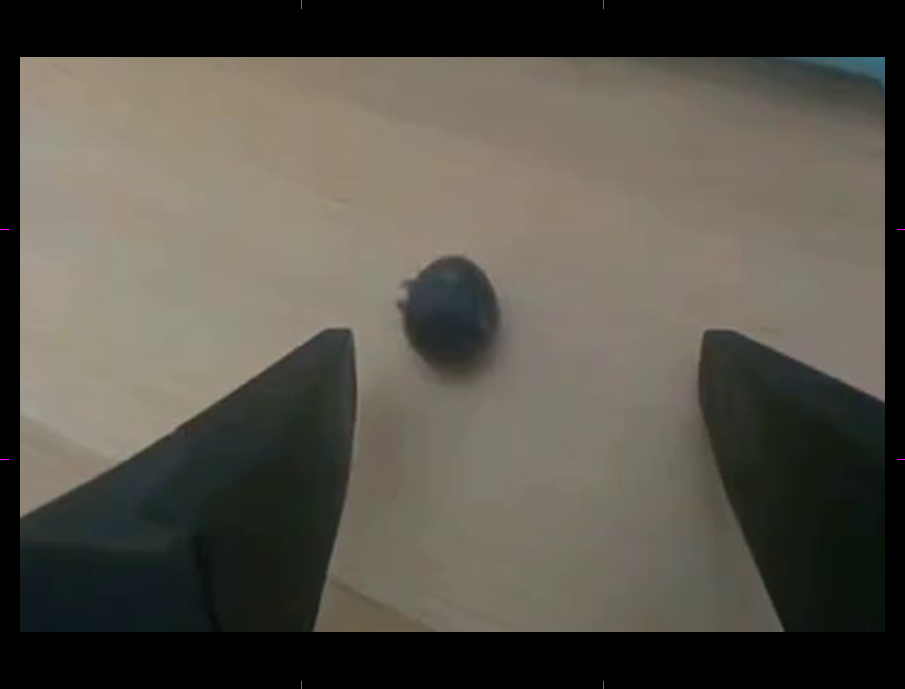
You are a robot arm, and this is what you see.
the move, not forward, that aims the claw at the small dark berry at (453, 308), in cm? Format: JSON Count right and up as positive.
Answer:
{"right_cm": -1.3, "up_cm": 0.6}
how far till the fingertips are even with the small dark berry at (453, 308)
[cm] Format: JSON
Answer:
{"result_cm": 0.9}
